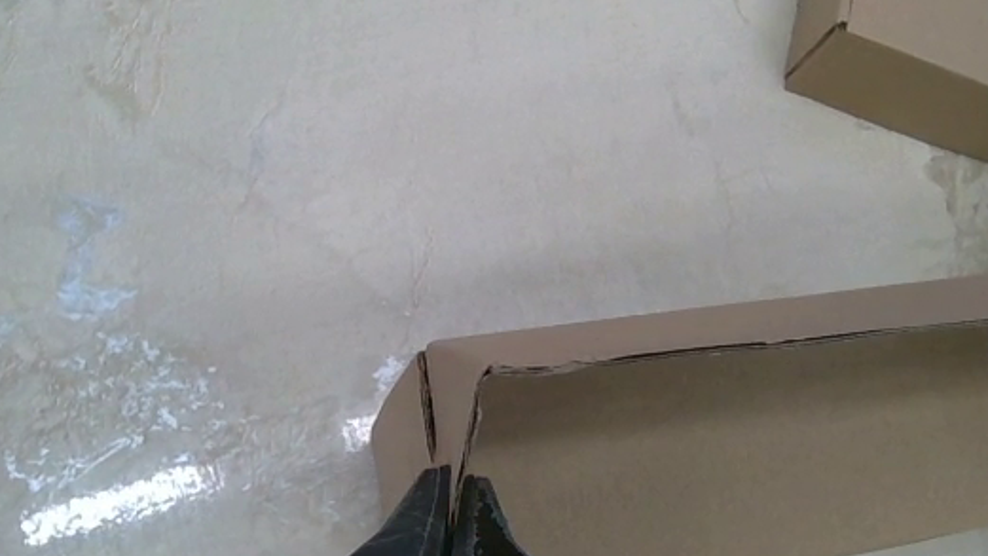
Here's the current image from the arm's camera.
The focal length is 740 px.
Question: Should you shift left or right to be lined up with the cardboard at (660, 450)?
Answer: right

Question: Distance the end effector must still advance to draw even with the cardboard at (660, 450)?
Answer: 14 mm

